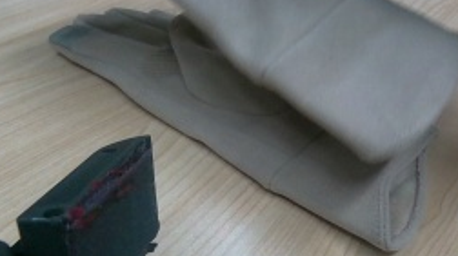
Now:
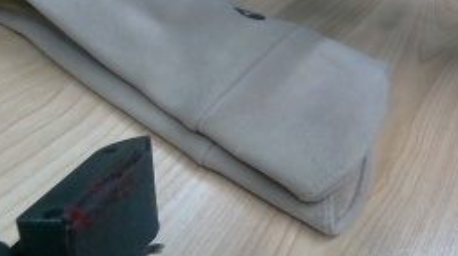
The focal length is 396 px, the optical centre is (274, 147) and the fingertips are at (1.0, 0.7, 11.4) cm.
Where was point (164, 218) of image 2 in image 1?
[234, 240]
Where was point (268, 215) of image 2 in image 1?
[329, 236]
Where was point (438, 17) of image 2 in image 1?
out of view
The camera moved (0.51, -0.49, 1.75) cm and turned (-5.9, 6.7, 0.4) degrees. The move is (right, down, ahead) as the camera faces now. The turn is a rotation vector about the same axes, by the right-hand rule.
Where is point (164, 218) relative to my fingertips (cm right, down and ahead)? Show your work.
Same point in image 1: (234, 240)
Lens distortion: small
With the camera's turn undone = (234, 240) rotated by (5.9, -6.7, -0.4) degrees = (188, 200)
Disparity in x = 188 - 164 = 24 px
Pixels from centre = 188 - 274 = -86 px
Depth = (focal length · move right - pixels from centre · move ahead) / disparity = (396 · 0.51 - (-86) · 1.75) / 24 = (201.96 - (-150.5)) / 24 = 352.46 / 24 = 14.7 cm
Right of the camera = (x - centre x) · depth / focal length = (164 - 274) · 14.7 / 396 = -4.1 cm
Down from the camera = (y - centre y) · depth / focal length = (218 - 147) · 14.7 / 396 = 2.6 cm
Offset = (right, down, depth) - fingertips = (-4.1, 2.6, 14.7) - (1.0, 0.7, 11.4) = (-5.1, 1.9, 3.3) cm
Between the fingers? no
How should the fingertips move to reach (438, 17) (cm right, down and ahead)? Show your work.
Same point in image 1: out of view, so can't triangulate
Estimated depth ≈ 26.7 cm
Right of the camera ≈ 11.2 cm
Down from the camera ≈ -8.9 cm
Offset = (right, down, depth) - fingertips = (11.2, -8.9, 26.7) - (1.0, 0.7, 11.4) = (10.2, -9.6, 15.3) cm
Between the fingers? no
